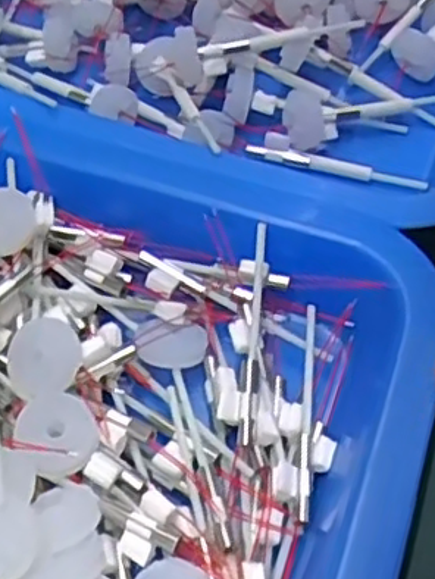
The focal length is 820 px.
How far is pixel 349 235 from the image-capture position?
0.241 meters

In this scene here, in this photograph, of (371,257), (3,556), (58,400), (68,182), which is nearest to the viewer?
(3,556)

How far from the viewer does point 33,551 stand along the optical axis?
0.188 m

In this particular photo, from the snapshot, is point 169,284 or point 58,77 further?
point 58,77

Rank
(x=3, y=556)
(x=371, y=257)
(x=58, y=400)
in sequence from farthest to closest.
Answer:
(x=371, y=257), (x=58, y=400), (x=3, y=556)

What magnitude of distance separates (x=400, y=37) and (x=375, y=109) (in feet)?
0.111

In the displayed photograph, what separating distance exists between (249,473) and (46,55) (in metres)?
0.182

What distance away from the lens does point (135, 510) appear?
0.206m

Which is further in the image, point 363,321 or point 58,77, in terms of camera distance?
point 58,77

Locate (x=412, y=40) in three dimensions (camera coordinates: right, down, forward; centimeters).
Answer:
(7.3, -9.4, 30.8)

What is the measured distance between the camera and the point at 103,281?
24.4 centimetres

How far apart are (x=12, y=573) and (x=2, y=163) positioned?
0.128m

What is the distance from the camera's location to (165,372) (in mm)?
235

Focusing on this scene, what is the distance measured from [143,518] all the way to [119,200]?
0.104 meters

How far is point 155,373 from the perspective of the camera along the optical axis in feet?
0.774

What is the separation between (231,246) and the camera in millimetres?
249

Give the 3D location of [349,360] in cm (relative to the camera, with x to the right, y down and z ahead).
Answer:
(3.9, 2.1, 25.0)

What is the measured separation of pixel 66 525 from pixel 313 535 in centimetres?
6.2

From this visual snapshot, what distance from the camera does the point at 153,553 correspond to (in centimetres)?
20.3

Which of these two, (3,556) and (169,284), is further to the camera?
(169,284)

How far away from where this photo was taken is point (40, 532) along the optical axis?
0.622ft

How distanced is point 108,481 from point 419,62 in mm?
198

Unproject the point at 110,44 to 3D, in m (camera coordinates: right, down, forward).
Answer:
(-0.040, -0.093, 0.306)
